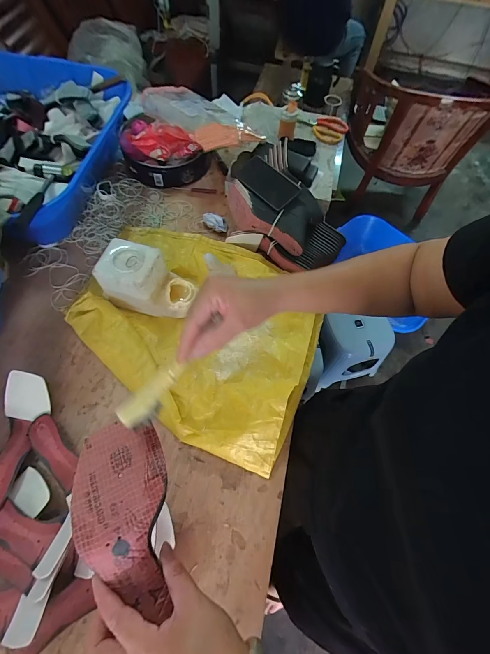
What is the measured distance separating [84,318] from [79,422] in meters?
0.218

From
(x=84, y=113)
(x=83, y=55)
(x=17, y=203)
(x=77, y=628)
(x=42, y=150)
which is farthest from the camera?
(x=83, y=55)

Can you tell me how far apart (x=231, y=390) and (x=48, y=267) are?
1.830ft

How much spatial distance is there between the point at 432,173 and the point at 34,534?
6.381 ft

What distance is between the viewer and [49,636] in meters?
0.443

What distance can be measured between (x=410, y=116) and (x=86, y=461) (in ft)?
5.277

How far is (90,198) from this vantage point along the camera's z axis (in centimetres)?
86.8

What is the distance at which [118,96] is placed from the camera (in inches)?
34.48

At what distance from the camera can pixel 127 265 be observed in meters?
0.647

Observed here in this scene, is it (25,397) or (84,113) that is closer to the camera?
(25,397)

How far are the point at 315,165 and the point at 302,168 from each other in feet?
0.217

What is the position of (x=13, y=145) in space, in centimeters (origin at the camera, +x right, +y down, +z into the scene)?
(-55.4, -43.4, 73.6)

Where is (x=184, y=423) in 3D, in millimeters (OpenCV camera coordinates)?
(-119, 190, 604)

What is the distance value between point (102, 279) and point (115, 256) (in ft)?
0.188

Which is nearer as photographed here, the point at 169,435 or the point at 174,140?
the point at 169,435

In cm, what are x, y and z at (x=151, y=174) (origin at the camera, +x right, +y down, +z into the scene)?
(-26.9, -43.9, 88.3)

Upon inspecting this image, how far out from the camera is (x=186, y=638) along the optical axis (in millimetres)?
250

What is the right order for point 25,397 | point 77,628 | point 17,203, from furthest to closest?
point 17,203
point 25,397
point 77,628

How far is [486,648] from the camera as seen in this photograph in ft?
0.545

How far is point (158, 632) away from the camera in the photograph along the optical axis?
25.0 cm

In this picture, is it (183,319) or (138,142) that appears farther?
(138,142)

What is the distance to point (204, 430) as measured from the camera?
0.604 m

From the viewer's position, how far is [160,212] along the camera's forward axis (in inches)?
34.32
